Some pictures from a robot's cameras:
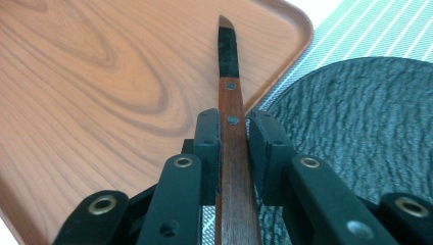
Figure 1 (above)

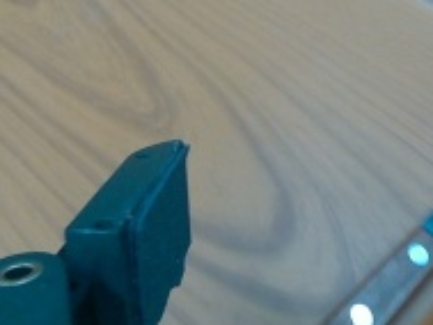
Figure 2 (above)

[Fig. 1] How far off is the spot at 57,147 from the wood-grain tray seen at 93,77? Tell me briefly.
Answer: About 6 cm, straight-line.
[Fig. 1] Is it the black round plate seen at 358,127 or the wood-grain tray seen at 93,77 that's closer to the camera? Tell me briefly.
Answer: The black round plate is in front.
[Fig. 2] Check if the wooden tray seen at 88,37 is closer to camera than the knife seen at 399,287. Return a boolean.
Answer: False
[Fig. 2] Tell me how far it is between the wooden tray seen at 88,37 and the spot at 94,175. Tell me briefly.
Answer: 8 cm
